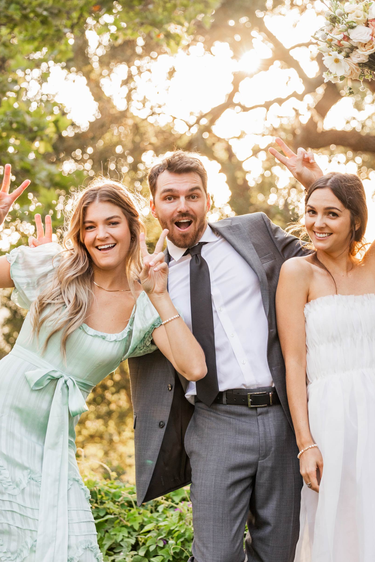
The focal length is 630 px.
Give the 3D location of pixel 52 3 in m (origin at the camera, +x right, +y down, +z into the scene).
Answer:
(-1.03, -2.12, 4.71)

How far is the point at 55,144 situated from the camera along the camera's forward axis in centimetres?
906

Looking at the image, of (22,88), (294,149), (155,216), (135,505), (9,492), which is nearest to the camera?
(9,492)

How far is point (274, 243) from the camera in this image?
3420mm

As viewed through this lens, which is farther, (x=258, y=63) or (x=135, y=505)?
(x=258, y=63)

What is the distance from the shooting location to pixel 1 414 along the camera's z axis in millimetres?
2745

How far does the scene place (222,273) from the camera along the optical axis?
330cm

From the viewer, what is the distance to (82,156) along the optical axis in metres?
9.43

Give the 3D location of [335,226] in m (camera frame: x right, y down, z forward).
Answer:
(0.70, -0.26, 2.99)

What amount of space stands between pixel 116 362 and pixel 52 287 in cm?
47

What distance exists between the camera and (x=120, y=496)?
14.4 feet

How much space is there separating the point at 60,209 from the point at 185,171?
17.9 feet

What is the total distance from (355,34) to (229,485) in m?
2.21

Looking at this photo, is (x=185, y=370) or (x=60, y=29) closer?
(x=185, y=370)

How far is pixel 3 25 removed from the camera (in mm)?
4966

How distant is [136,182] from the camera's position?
30.9 feet

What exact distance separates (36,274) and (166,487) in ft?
4.30

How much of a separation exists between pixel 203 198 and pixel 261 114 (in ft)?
21.6

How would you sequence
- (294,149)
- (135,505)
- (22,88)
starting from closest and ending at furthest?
(135,505)
(22,88)
(294,149)

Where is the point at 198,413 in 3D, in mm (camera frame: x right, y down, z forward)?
(56, 669, 3196)

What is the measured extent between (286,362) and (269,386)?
19cm

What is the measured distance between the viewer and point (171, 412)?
3.28m
